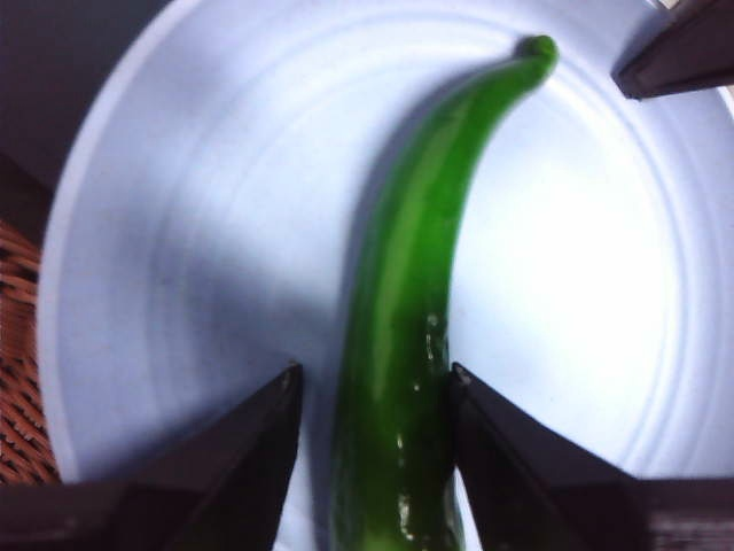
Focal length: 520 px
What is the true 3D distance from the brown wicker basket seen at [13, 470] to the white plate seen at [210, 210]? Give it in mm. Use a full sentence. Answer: The real-world distance between the brown wicker basket seen at [13, 470] and the white plate seen at [210, 210] is approximately 149 mm.
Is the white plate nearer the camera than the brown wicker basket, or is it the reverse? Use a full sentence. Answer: Between the white plate and the brown wicker basket, the one more in the foreground is the white plate.
